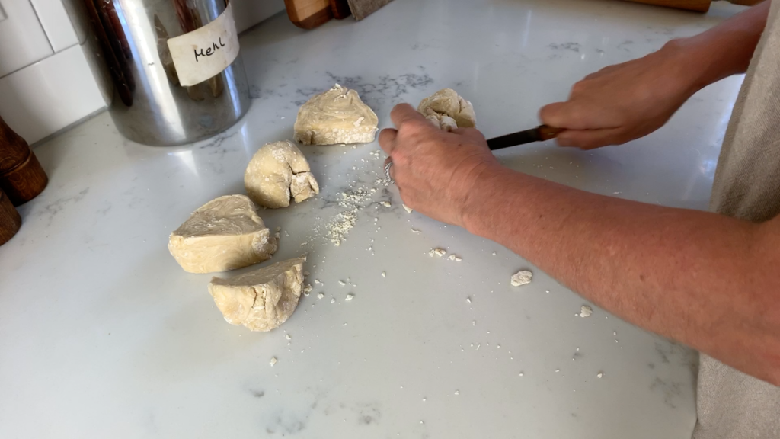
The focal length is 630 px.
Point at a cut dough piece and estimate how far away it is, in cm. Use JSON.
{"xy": [222, 237], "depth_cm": 60.6}
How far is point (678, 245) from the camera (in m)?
0.429
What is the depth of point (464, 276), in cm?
62.3
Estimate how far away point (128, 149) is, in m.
0.797
